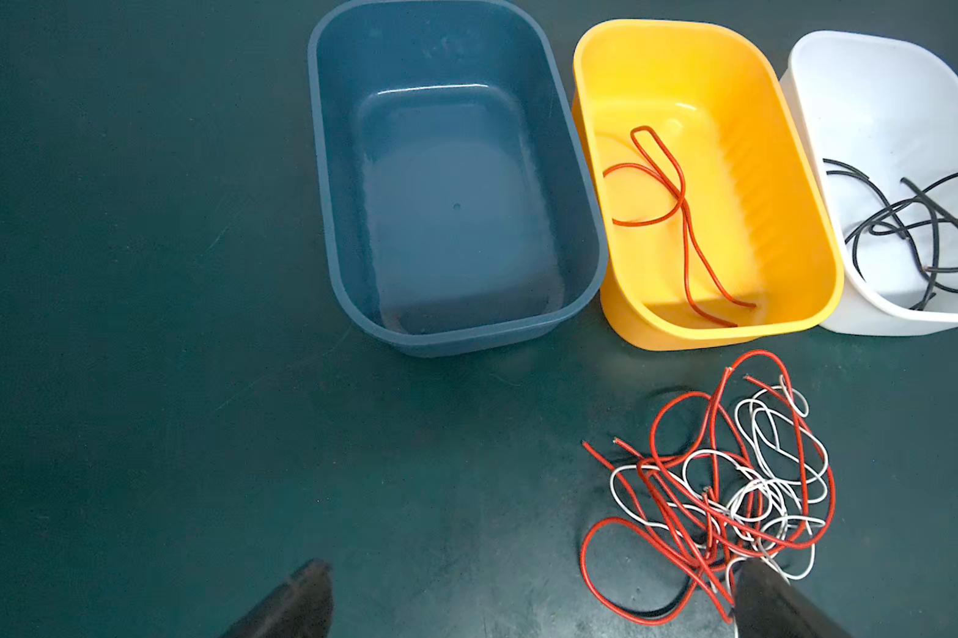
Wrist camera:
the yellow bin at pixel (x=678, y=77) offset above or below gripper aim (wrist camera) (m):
0.129 up
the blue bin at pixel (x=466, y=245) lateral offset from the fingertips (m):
0.049 left
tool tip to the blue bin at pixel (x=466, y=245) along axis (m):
0.250
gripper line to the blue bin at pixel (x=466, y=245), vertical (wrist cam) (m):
0.017 up
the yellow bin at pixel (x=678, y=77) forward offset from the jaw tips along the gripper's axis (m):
0.356
